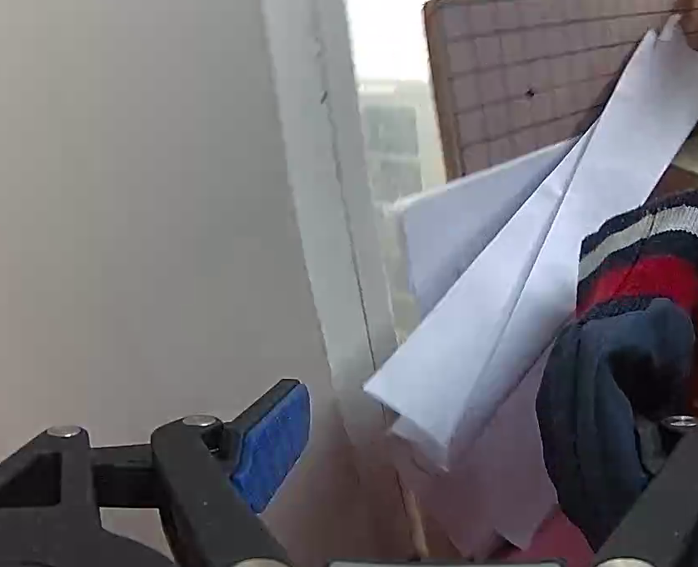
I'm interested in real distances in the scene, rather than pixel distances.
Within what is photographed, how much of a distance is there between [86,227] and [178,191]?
0.100ft

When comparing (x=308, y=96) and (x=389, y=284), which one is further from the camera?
(x=389, y=284)

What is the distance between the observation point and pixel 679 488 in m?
0.076

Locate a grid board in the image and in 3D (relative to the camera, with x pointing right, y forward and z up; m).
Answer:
[531, 79], at (0.086, 0.279, 0.098)

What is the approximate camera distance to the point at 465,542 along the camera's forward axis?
0.997ft

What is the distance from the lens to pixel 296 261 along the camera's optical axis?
0.214 metres

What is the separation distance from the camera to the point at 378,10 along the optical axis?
9.22 inches

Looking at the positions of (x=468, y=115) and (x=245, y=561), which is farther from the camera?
(x=468, y=115)

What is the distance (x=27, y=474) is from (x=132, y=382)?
0.103 m

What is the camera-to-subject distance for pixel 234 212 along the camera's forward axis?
196 mm

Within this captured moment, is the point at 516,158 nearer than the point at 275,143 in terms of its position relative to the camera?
No

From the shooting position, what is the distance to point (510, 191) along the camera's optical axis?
274 mm

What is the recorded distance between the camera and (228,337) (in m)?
0.206

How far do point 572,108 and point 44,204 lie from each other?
9.83 inches

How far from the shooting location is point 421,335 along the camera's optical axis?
9.35 inches

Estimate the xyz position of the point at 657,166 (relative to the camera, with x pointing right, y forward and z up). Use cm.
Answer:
(15.0, 27.4, 5.7)

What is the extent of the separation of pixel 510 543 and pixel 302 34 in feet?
0.912

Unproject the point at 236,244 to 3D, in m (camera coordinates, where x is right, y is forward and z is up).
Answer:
(-0.036, 0.199, 0.012)
